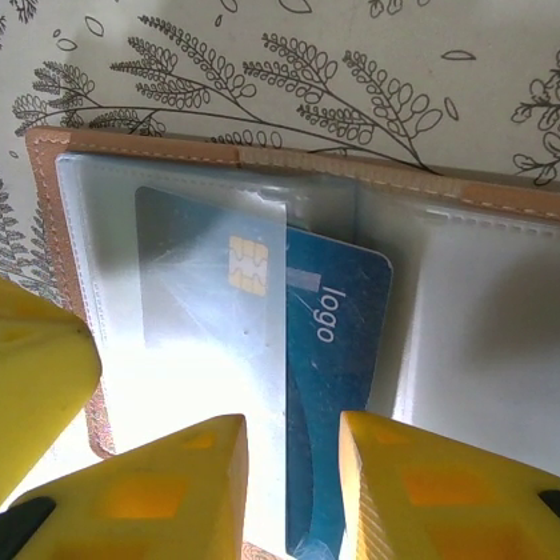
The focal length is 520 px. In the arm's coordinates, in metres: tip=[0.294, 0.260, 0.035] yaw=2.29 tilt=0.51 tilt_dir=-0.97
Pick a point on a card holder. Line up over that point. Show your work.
Card holder: pixel (546, 340)
Where the gripper would land: (329, 391)
Error right in the image ≈ 0.037 m
Error up in the image ≈ 0.019 m
Image right, in the arm's axes = (cos(yaw), sin(yaw)) = (cos(2.29), sin(2.29)) = (-0.659, 0.752)
Image up, in the arm's axes = (-sin(yaw), cos(yaw)) = (-0.752, -0.659)
Move = error right * image right + error up * image up = 0.037 * (-0.659, 0.752) + 0.019 * (-0.752, -0.659) = (-0.039, 0.015) m
Goal = tip + move = (0.294, 0.260) + (-0.039, 0.015) = (0.255, 0.275) m
Length of the move = sqrt((-0.039)^2 + 0.015^2) = 0.042 m
Lined up before moving (within 0.02 m)? 0.042 >= 0.02, so no
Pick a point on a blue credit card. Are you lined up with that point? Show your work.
Blue credit card: pixel (339, 280)
Where the gripper would land: (329, 391)
Error right in the image ≈ 0.002 m
Error up in the image ≈ 0.026 m
Image right, in the arm's axes = (cos(yaw), sin(yaw)) = (cos(2.29), sin(2.29)) = (-0.659, 0.752)
Image up, in the arm's axes = (-sin(yaw), cos(yaw)) = (-0.752, -0.659)
Move = error right * image right + error up * image up = 0.002 * (-0.659, 0.752) + 0.026 * (-0.752, -0.659) = (-0.021, -0.016) m
Goal = tip + move = (0.294, 0.260) + (-0.021, -0.016) = (0.273, 0.244) m
Length of the move = sqrt((-0.021)^2 + (-0.016)^2) = 0.026 m
Lined up (within 0.02 m)? 0.026 >= 0.02, so no
